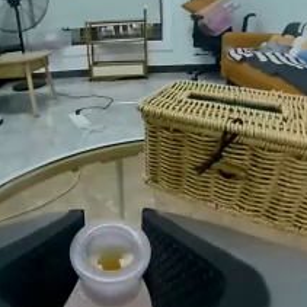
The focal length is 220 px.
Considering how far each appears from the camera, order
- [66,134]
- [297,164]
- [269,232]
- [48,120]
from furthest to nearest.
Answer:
[48,120]
[66,134]
[269,232]
[297,164]

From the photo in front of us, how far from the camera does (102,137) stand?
4.278 ft

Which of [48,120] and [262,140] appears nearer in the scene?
[262,140]

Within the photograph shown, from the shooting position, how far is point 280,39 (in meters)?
1.66

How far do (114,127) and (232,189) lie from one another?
4.203ft

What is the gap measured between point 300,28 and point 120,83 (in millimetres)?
1854

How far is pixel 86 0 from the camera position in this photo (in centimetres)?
217.9

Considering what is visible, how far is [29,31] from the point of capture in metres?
2.28

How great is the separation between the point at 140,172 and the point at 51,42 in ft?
9.32

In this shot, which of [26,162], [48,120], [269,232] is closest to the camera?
[269,232]

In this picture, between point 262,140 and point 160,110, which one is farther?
point 160,110

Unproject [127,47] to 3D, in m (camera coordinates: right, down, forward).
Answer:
(-0.299, -1.291, 2.457)

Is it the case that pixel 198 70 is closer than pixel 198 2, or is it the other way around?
pixel 198 2

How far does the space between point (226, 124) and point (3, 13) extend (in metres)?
2.75

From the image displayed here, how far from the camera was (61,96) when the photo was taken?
193.9cm

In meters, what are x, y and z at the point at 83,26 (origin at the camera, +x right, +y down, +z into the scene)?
(-0.860, -1.574, 2.346)

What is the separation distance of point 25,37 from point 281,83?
2924 mm

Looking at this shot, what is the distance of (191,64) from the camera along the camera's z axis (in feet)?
8.63

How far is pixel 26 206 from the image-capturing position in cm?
25.4

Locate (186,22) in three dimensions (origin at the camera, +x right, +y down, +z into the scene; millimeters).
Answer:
(453, -1545, 2345)

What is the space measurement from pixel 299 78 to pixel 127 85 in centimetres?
161.3

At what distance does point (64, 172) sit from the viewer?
0.975 ft

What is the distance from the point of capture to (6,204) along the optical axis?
0.784 feet
